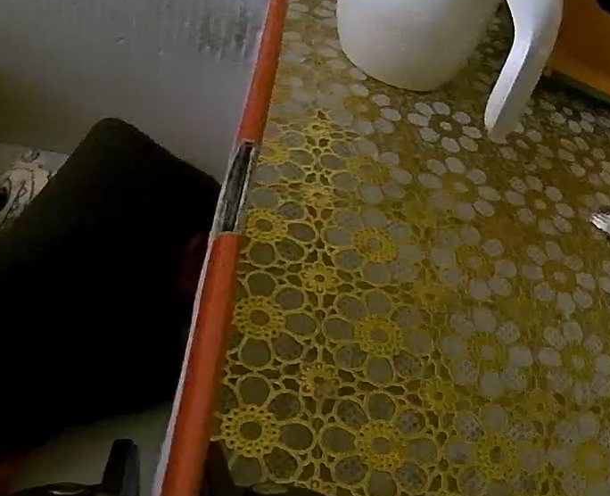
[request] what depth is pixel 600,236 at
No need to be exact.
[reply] approx. 329 mm
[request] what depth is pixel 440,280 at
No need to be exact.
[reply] approx. 283 mm
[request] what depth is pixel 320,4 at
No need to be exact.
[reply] approx. 402 mm
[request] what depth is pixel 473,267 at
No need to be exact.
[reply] approx. 292 mm
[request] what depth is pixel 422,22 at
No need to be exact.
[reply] approx. 325 mm
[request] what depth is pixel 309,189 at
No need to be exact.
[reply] approx. 296 mm
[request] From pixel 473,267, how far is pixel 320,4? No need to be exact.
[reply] approx. 204 mm
